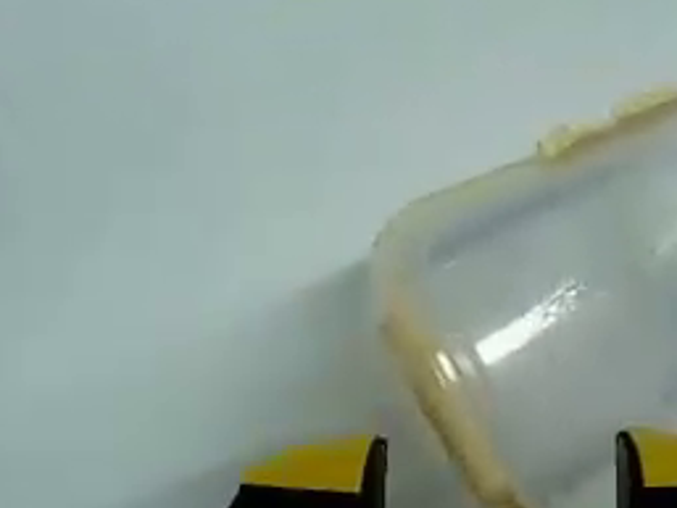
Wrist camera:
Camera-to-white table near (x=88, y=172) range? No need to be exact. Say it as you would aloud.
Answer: Two hundred six millimetres.
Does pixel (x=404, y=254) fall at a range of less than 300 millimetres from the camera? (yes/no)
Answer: Yes.
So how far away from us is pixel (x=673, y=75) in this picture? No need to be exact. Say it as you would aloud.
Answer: Two hundred fifty-seven millimetres.
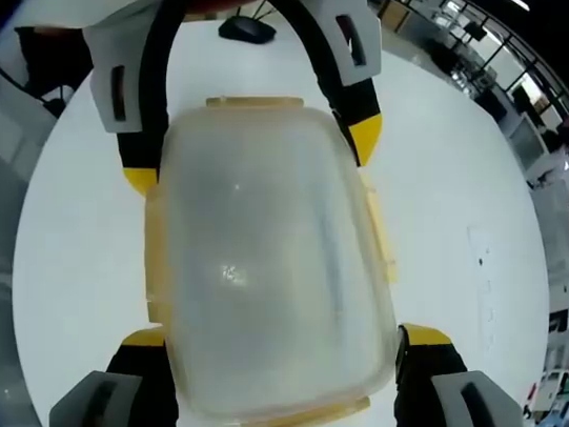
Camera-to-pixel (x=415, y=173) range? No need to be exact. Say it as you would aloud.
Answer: Two hundred thirty-nine millimetres.
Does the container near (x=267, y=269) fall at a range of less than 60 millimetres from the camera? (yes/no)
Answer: No.
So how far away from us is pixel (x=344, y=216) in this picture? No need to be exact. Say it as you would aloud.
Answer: One hundred fifty-nine millimetres.
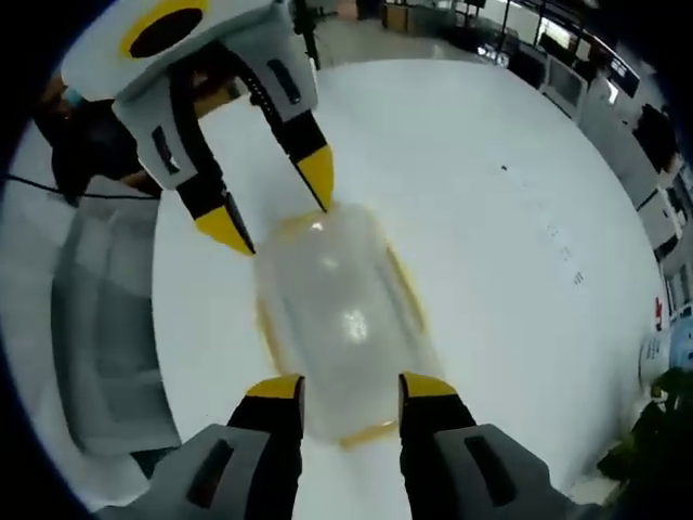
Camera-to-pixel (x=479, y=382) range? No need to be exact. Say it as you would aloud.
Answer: One hundred ninety-one millimetres.
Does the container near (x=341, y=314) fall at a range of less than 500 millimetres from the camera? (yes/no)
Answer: Yes.
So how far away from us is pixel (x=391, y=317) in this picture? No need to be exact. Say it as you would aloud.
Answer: Two hundred twenty-four millimetres.
